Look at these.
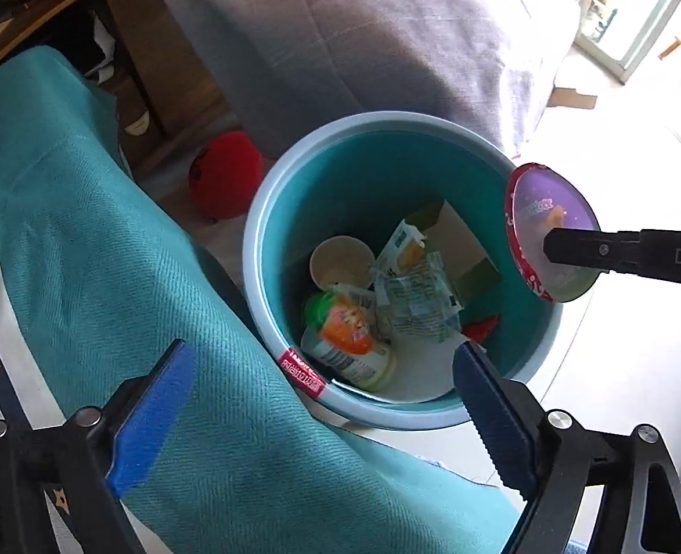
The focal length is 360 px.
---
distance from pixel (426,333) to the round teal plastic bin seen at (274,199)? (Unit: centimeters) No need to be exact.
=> Approximately 18 cm.
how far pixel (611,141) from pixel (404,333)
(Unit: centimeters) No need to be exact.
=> Approximately 91 cm.
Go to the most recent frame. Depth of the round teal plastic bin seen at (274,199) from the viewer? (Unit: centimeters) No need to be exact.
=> Approximately 24 cm.
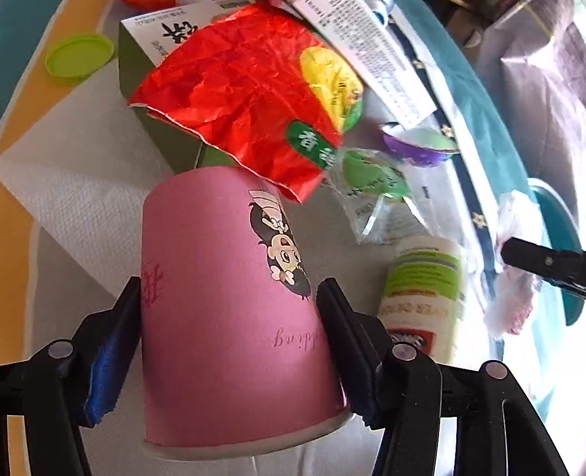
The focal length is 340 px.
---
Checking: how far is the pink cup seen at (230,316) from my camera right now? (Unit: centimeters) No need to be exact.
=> Approximately 8 cm.
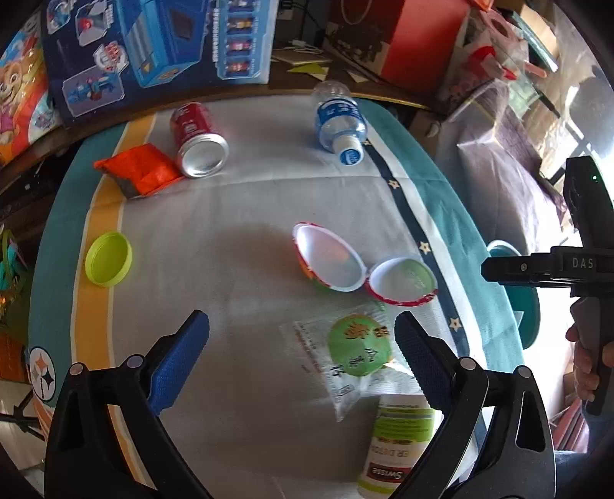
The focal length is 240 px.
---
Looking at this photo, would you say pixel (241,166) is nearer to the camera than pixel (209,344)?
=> No.
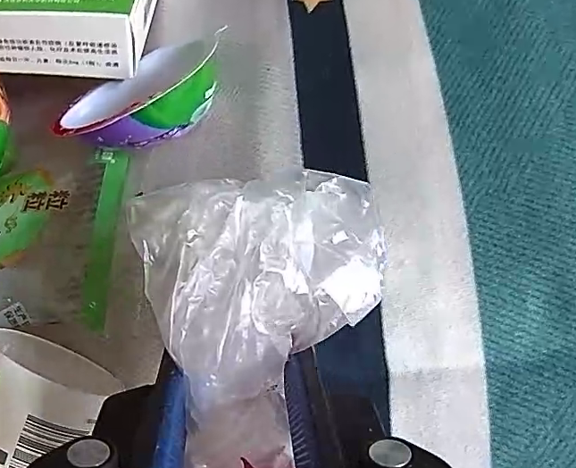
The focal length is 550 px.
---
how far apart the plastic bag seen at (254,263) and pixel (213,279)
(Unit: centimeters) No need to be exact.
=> Approximately 1 cm.
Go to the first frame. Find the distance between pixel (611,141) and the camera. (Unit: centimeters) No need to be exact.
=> Approximately 73 cm.
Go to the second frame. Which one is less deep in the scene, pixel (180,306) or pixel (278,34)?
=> Pixel (180,306).
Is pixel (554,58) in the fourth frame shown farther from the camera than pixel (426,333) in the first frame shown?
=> No.
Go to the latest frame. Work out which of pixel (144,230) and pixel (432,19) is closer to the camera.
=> Pixel (144,230).
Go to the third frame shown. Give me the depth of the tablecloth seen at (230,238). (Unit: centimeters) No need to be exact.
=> Approximately 21 cm.
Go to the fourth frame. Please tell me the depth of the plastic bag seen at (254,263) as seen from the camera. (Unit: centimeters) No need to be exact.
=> Approximately 11 cm.
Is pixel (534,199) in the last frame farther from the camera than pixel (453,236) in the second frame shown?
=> No.
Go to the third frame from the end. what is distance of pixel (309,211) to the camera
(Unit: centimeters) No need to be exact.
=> Approximately 21 cm.
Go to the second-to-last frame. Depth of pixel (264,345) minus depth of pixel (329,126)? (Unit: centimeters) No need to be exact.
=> Approximately -8 cm.
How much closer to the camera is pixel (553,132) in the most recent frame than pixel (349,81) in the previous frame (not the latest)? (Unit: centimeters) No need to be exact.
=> 26 cm.
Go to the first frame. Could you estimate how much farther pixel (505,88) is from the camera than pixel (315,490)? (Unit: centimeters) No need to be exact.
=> Approximately 14 cm.
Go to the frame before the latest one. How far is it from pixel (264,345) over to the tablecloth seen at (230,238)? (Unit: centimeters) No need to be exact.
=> Approximately 10 cm.
